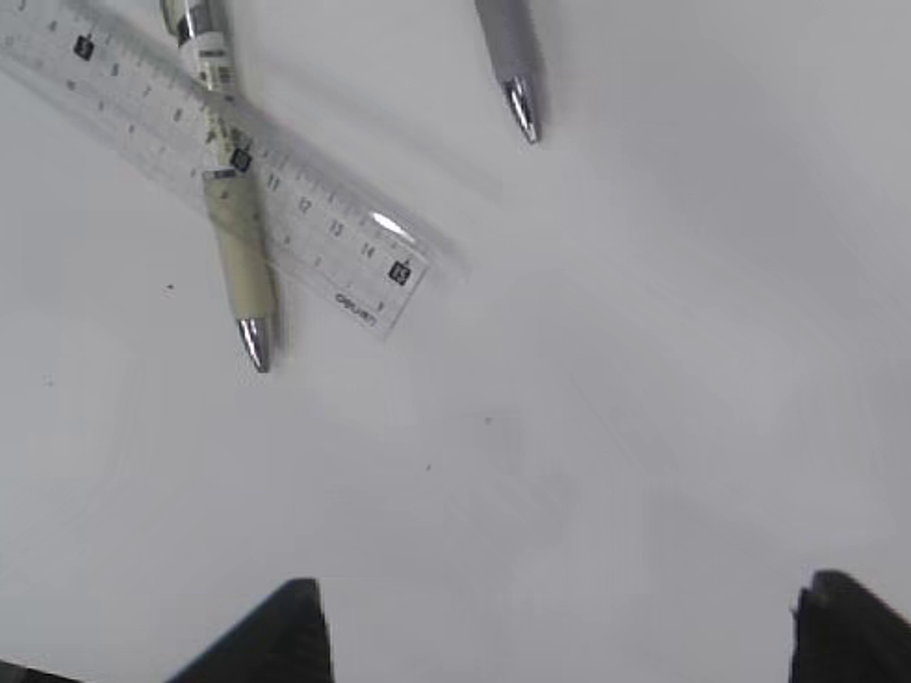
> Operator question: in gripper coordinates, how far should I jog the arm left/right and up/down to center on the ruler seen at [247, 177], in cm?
Left 8 cm, up 3 cm
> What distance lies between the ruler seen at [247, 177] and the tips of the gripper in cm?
Roughly 17 cm
